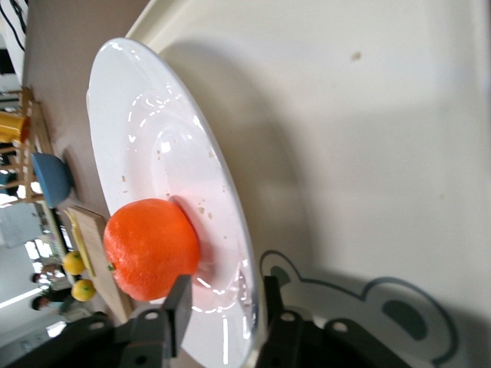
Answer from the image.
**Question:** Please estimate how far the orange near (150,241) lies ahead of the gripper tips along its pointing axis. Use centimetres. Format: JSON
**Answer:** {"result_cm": 3.5}

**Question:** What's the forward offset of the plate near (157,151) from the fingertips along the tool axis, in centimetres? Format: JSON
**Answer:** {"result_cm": 7.4}

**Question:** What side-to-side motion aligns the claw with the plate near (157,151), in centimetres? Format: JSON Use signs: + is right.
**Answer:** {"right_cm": -5.7}

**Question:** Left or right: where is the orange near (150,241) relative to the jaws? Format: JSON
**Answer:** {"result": "left"}

